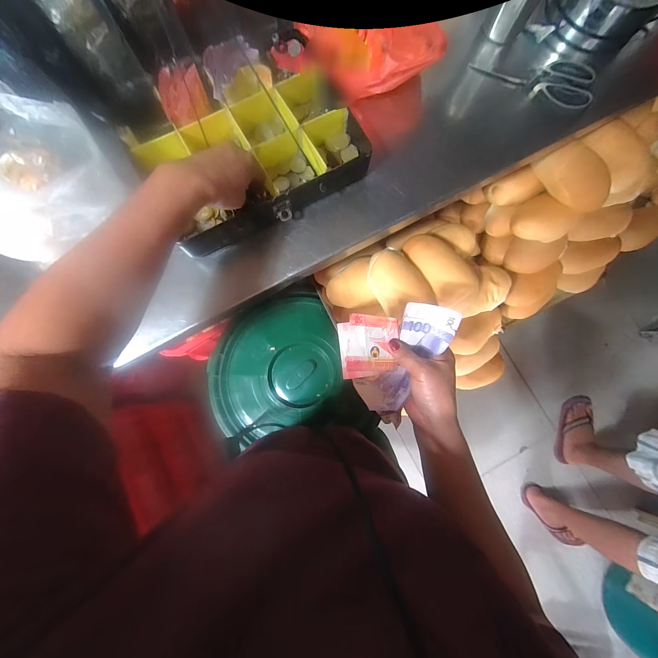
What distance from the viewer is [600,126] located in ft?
1.565

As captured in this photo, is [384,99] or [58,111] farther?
[384,99]

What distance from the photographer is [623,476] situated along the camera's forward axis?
0.920 m

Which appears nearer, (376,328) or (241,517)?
(241,517)

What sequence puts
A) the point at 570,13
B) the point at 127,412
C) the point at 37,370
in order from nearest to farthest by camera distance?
the point at 37,370, the point at 570,13, the point at 127,412

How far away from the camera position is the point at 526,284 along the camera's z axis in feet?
2.020

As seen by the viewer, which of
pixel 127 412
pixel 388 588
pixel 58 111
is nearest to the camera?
pixel 388 588

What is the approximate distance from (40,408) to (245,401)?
521 millimetres

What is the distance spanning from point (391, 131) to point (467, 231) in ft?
0.713

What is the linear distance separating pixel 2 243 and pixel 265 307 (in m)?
0.442

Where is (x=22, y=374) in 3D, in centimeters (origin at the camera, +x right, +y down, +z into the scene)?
(-20.3, 3.0, 18.8)

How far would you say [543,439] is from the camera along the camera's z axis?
110.5 cm

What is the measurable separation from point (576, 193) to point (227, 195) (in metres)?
0.592

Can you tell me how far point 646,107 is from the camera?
24.42 inches

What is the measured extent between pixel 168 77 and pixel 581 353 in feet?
5.856

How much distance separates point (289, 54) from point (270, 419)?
67.5 centimetres

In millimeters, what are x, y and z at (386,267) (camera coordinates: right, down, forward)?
(92, -100, 457)

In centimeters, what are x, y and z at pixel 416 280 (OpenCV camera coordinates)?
(14.0, -7.8, 45.3)

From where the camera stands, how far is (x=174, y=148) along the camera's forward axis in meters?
0.385

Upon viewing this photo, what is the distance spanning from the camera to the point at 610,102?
22.66 inches

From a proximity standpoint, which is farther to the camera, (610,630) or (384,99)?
(610,630)

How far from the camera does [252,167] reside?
0.331 metres

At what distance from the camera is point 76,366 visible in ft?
0.702
